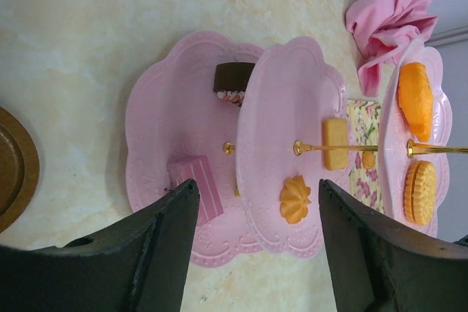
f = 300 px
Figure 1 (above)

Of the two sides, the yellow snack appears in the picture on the right.
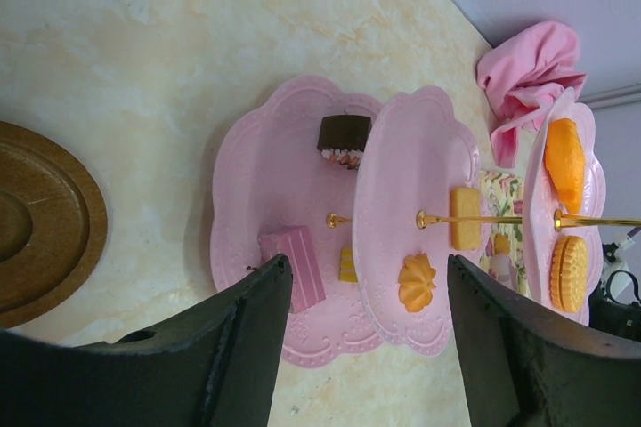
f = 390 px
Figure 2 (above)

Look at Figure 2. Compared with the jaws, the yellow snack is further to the right in the image.
